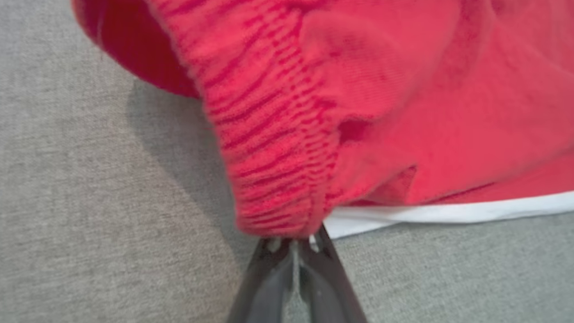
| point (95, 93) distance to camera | 12.7 cm |
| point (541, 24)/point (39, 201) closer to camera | point (39, 201) |
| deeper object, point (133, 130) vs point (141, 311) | point (133, 130) |
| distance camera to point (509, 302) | 12.2 cm |
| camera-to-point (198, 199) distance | 11.5 cm |
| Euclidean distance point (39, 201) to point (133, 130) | 3.9 cm |
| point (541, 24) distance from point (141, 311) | 21.6 cm |
